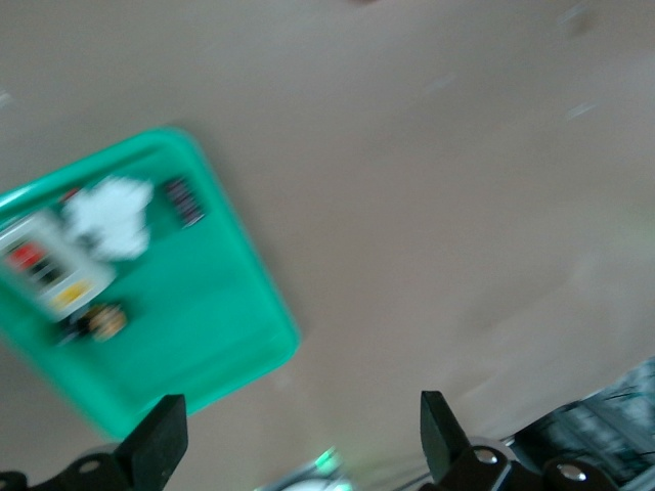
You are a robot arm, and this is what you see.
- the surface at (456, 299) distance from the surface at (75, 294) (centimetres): 52
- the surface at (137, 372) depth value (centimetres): 51
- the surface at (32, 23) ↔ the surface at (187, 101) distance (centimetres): 14
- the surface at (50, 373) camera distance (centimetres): 45
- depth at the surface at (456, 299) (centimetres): 63
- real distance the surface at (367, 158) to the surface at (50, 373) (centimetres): 45
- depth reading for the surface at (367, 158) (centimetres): 50
